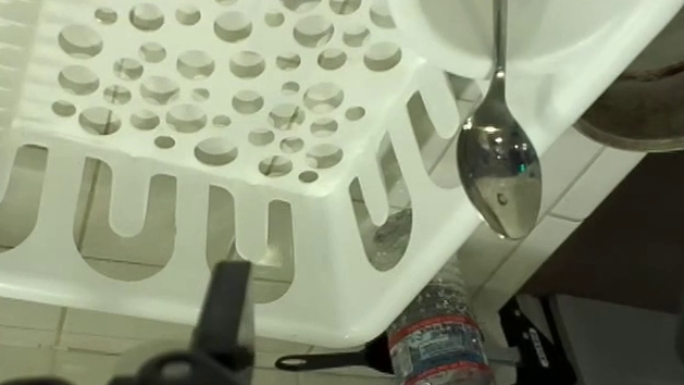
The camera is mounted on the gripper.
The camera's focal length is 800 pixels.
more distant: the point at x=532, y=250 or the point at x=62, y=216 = point at x=532, y=250
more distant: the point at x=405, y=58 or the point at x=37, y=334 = point at x=37, y=334
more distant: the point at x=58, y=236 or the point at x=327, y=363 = point at x=327, y=363
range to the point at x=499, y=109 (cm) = 35
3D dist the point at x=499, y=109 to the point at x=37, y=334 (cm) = 50
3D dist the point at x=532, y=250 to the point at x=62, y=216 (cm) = 38
